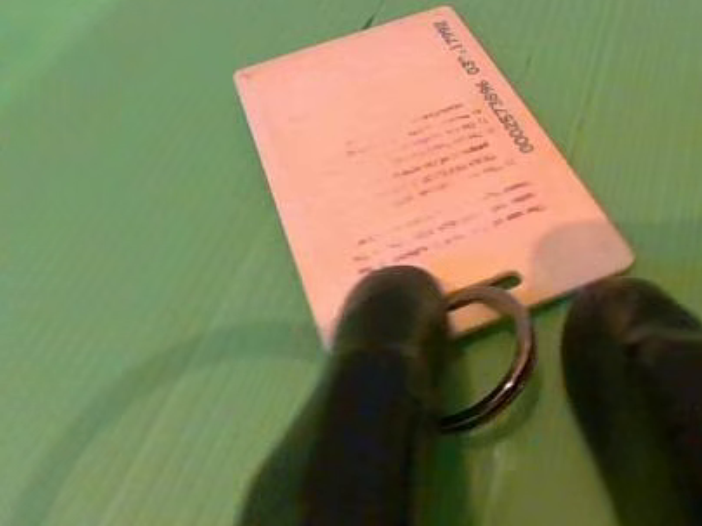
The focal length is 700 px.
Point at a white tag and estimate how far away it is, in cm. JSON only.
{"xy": [403, 153], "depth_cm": 13.3}
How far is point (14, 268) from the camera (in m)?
0.144
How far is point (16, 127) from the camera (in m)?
0.170
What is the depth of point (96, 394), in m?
0.124
